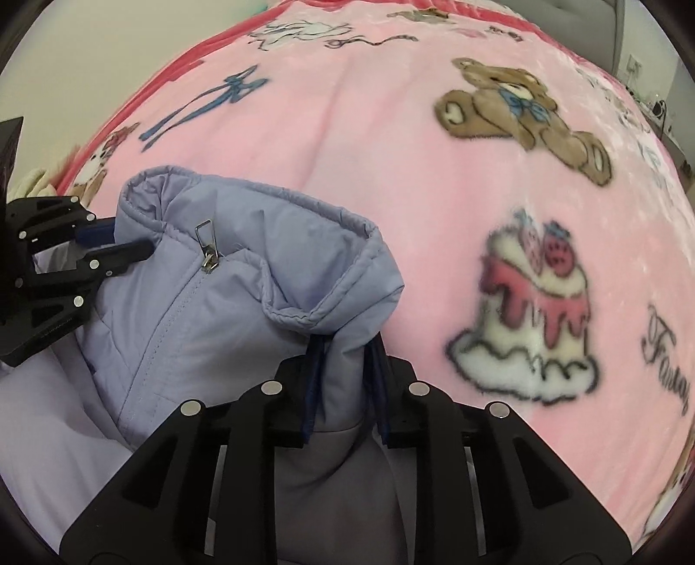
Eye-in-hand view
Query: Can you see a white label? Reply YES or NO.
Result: NO.
